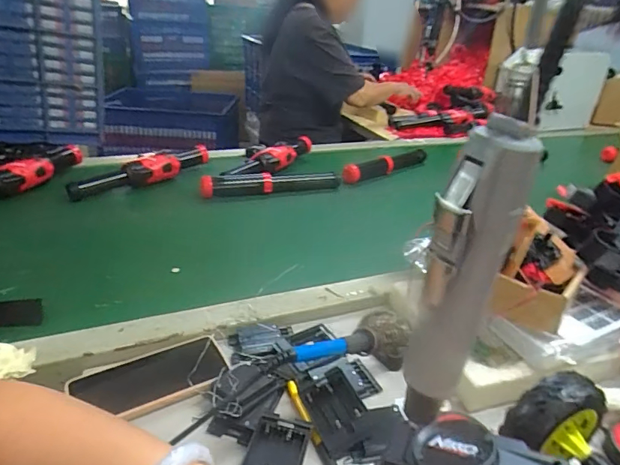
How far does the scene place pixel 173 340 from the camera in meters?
0.54

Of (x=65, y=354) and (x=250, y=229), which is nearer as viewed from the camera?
(x=65, y=354)

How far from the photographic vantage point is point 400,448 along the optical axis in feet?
1.06

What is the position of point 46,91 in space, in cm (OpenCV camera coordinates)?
(-67.2, -36.0, 115.4)

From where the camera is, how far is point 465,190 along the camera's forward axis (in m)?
0.20

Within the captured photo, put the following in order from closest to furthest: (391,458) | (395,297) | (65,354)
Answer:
(391,458), (65,354), (395,297)

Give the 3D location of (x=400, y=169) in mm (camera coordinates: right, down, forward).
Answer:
(233, -163, 1133)

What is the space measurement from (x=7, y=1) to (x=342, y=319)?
1.07 meters

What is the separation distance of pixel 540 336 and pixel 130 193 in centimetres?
79.8

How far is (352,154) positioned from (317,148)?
11.6 cm

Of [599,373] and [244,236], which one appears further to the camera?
[244,236]

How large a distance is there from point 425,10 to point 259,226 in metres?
1.13

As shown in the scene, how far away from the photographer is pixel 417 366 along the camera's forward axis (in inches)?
10.05

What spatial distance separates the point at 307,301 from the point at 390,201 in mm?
529

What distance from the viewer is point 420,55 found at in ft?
5.25

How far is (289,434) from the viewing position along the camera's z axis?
43.8 cm

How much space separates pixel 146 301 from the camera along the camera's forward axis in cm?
62.8

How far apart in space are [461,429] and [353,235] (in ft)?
2.39

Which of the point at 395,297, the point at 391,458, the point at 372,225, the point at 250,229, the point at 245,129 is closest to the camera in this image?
the point at 391,458

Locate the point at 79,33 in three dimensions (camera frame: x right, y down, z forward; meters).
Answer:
(-0.579, -0.502, 1.138)

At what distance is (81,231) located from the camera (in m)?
0.80

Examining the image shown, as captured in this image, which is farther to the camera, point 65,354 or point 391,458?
point 65,354

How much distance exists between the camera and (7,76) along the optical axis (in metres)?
1.11
